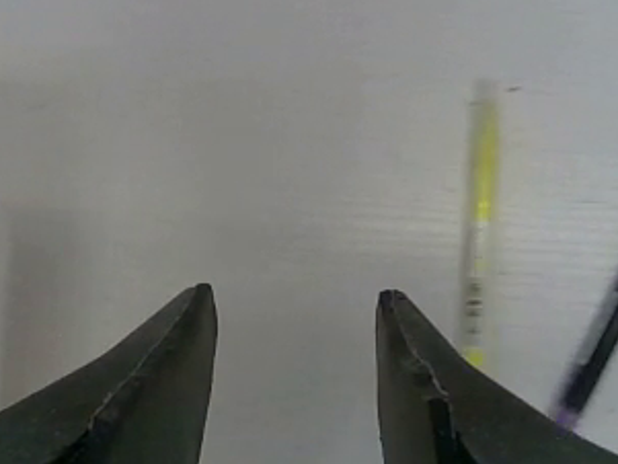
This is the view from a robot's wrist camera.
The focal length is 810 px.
depth at the spot at (391,198) (centimeters) = 30.8
farther object (the spot at (518,317) | the spot at (177,308)) = spot at (518,317)
the spot at (600,109) range from camera (centimeters) = 30.0
camera-to-spot at (586,348) distance (centimeters) = 29.6
the spot at (189,7) camera distance (centimeters) = 32.1
the spot at (146,204) z-depth (centimeters) = 32.0
